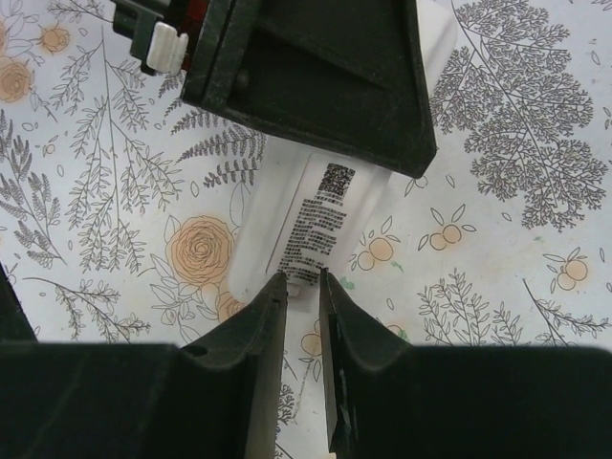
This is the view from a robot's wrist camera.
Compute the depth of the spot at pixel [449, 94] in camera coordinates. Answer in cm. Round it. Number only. 20
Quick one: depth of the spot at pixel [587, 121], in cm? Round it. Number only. 19
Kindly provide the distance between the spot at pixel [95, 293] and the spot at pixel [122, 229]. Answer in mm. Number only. 41
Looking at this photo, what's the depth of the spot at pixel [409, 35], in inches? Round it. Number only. 4
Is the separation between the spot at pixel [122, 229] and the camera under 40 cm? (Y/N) Y
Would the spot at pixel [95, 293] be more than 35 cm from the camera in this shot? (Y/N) N
